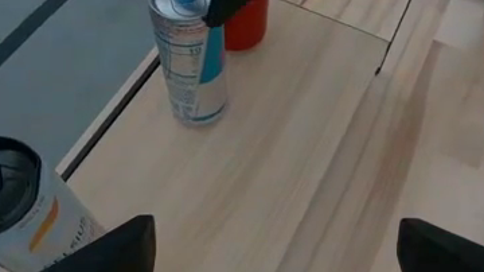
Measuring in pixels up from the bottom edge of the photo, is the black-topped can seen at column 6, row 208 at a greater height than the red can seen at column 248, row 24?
No.

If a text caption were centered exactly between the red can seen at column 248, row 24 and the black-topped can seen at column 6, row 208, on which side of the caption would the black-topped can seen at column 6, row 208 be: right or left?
Left.

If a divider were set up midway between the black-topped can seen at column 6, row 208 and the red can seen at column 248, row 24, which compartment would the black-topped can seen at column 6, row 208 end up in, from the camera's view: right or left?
Left.

